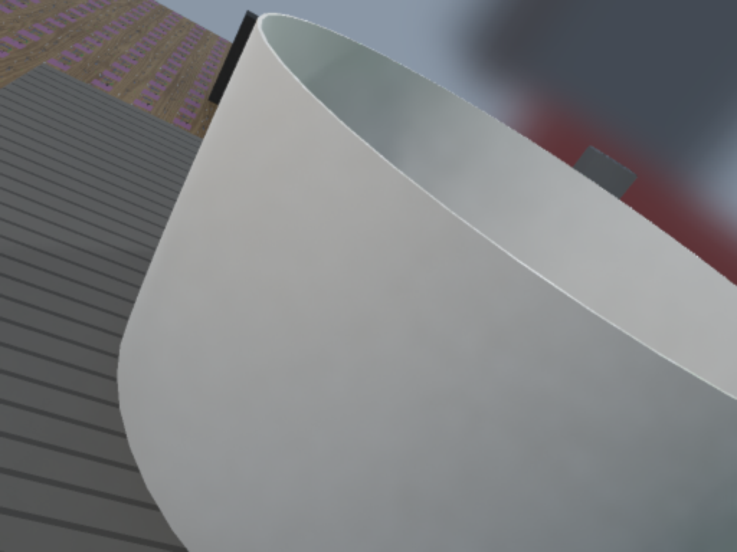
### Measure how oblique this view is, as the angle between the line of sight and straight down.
67 deg

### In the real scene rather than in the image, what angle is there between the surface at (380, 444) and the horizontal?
90 deg

